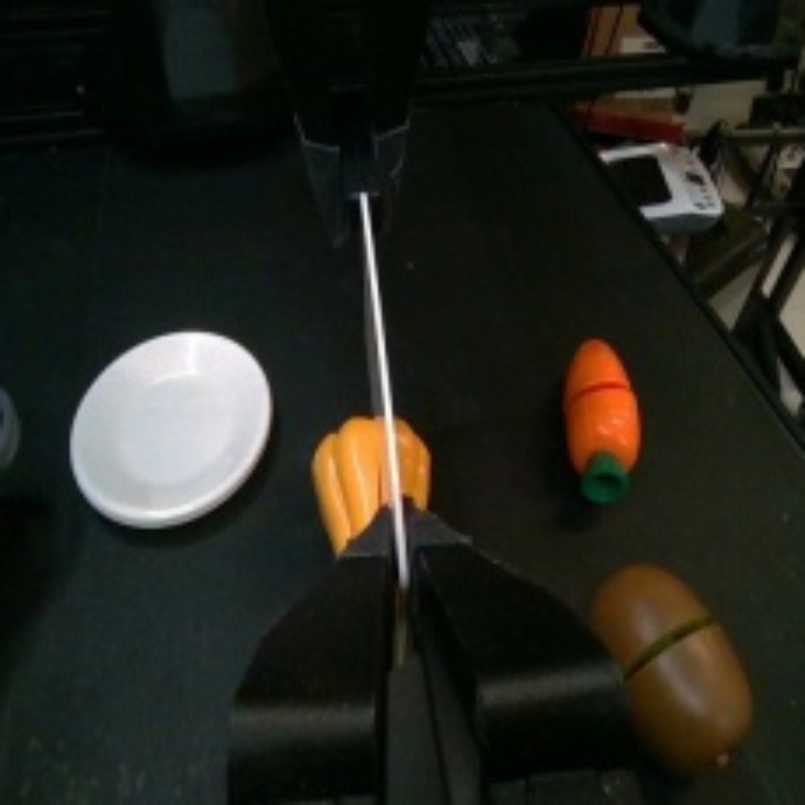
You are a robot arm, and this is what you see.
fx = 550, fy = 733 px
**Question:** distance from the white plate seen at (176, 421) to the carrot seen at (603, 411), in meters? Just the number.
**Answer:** 0.235

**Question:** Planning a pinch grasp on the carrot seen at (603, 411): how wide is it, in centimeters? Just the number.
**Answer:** 3.7

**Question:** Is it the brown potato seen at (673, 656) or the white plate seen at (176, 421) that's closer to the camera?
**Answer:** brown potato

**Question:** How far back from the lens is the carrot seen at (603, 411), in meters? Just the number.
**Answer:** 0.288

